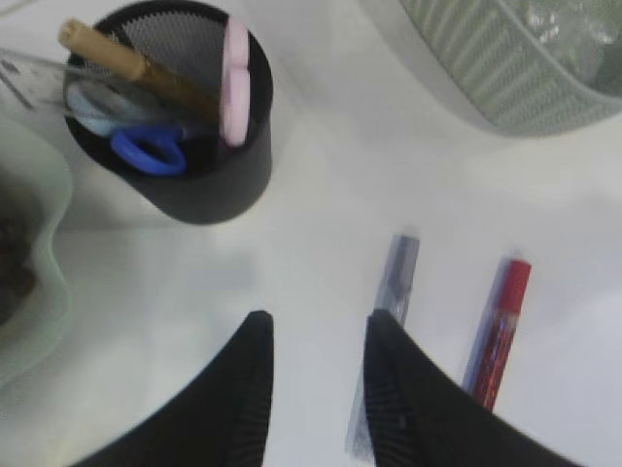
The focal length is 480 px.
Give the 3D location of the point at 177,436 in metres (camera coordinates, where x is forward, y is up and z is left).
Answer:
(0.068, -0.031, 0.019)

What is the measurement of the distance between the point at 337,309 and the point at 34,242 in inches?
6.44

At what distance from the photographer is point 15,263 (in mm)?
237

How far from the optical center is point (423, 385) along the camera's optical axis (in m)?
0.084

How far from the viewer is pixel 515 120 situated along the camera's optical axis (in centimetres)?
28.1

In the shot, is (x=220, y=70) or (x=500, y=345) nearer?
(x=220, y=70)

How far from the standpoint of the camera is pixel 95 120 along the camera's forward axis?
0.579 feet

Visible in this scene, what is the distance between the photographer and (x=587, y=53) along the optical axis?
292mm

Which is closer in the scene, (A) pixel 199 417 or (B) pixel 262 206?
(A) pixel 199 417

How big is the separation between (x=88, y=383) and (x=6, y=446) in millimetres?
51

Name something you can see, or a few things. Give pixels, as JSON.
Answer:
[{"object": "black mesh pen holder", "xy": [186, 186]}, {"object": "clear ruler", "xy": [24, 71]}]

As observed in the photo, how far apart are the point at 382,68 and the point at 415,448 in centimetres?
28.1

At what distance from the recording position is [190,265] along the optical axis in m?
0.280

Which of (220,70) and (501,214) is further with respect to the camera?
(501,214)

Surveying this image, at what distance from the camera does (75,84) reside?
181 millimetres

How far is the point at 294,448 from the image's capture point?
0.264 meters

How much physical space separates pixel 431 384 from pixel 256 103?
0.146 meters

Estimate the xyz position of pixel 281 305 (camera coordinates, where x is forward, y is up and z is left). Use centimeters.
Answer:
(27.9, -5.1, 1.7)
